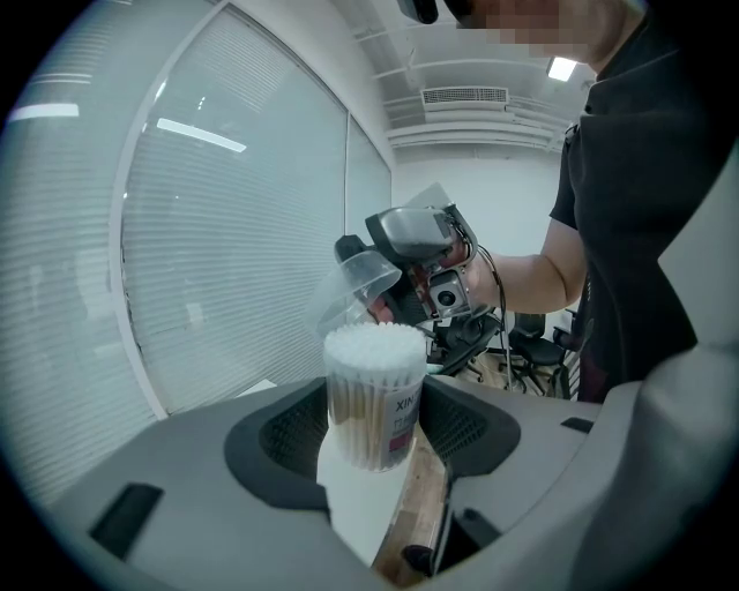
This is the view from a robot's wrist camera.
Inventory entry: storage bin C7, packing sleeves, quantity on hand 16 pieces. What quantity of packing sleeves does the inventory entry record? The entry records 16 pieces of packing sleeves.
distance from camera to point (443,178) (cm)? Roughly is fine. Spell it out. one hundred seventy-nine centimetres
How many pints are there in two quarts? Four pints.
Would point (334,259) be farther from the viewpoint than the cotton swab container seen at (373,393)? yes
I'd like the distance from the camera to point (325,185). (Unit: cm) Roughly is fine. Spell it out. eighty-five centimetres
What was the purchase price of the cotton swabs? The photo cannot show that.
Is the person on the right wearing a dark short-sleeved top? Yes, the person is wearing a dark short-sleeved top.
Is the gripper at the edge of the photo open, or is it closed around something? Closed around an object.
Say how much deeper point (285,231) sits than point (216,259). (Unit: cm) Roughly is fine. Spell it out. twenty-four centimetres
